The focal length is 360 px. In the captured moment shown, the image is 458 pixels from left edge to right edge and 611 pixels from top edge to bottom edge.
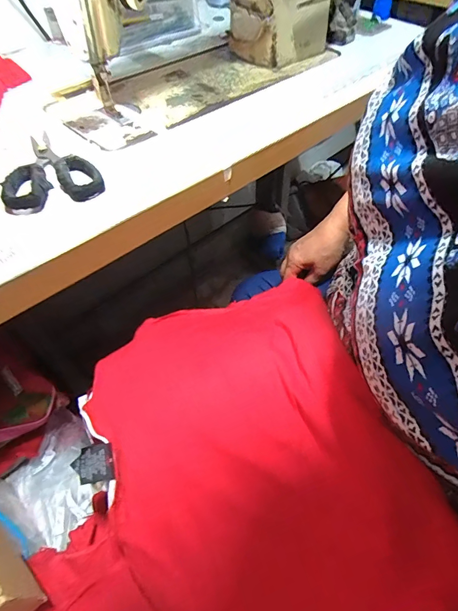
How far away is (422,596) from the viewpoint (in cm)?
22.9

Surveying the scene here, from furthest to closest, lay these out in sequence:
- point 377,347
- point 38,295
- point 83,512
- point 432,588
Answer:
1. point 83,512
2. point 38,295
3. point 432,588
4. point 377,347

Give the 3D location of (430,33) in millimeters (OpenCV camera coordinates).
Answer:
(128, -169, 237)

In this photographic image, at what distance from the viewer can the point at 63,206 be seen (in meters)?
0.49

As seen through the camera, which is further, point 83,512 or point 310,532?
point 83,512

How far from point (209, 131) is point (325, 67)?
0.26 meters

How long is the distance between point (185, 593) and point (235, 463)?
0.414ft

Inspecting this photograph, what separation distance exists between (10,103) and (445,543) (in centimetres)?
72.3

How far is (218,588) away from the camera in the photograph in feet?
0.97

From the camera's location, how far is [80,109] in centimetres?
54.5

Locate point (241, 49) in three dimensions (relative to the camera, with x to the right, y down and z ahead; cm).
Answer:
(2.5, -41.8, 64.5)

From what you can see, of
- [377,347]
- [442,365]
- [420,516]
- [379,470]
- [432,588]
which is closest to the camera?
[442,365]

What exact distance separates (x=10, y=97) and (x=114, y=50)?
18.9cm

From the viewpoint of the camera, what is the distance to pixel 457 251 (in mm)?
182

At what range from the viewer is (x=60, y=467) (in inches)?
21.74

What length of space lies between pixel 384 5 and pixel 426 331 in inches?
33.10

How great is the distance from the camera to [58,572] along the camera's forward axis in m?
0.36

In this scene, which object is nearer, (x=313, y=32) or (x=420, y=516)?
(x=420, y=516)

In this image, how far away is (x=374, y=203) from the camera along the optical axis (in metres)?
0.25

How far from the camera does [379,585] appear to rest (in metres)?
0.24

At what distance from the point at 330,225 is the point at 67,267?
1.088 feet

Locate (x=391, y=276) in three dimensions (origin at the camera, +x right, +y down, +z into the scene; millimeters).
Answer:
(101, -16, 218)

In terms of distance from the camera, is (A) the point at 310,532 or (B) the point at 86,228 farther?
(B) the point at 86,228
